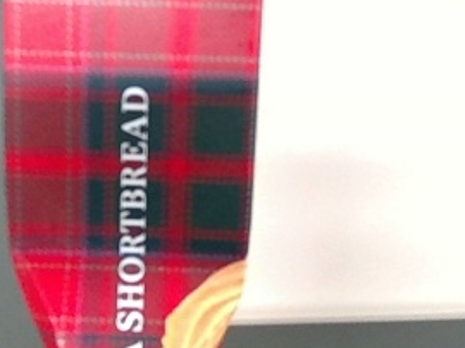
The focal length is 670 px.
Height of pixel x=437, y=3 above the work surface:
0.000 m
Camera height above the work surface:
0.410 m
